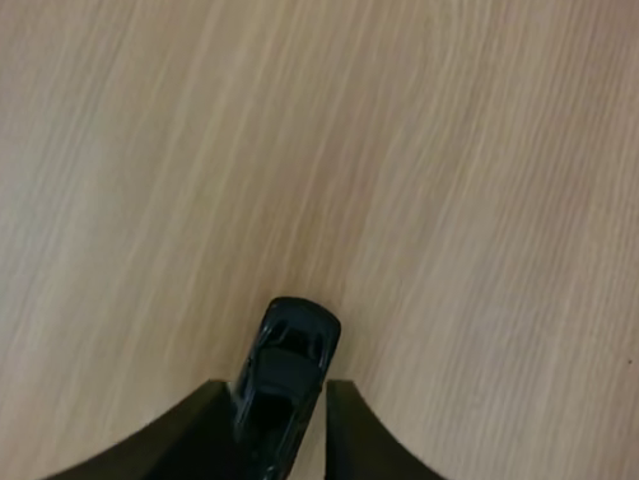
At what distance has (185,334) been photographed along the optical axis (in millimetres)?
179

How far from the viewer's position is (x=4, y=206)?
0.179m

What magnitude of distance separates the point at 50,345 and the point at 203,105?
0.103m

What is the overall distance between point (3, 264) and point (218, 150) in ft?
0.283

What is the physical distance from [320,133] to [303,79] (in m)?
0.021

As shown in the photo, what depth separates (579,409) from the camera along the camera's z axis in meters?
0.184

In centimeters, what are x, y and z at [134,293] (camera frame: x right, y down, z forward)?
(-6.7, 1.9, 17.9)

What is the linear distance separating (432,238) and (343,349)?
0.054 meters

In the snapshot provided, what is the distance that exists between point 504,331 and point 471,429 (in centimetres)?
3.9

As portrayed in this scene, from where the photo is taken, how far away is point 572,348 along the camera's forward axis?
0.610ft

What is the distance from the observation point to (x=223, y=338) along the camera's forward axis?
0.589ft

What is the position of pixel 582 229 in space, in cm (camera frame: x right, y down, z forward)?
(10.4, -0.4, 19.0)

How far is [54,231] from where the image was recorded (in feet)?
0.589

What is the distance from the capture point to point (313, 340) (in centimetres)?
16.6

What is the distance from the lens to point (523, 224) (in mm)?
189

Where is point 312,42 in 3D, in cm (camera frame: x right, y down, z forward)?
(-0.3, -7.5, 19.1)

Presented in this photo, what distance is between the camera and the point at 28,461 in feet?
0.563

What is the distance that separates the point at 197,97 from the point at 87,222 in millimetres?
61
